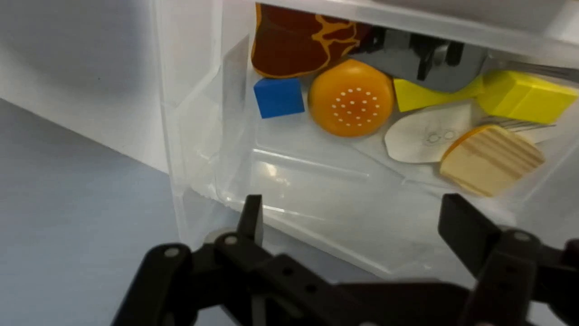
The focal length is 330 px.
Determine whether the blue block at 279,98 is narrower than 20 mm.
Answer:
no
How far is the blue block at 279,98 from where the picture was taken?
Answer:
267 mm
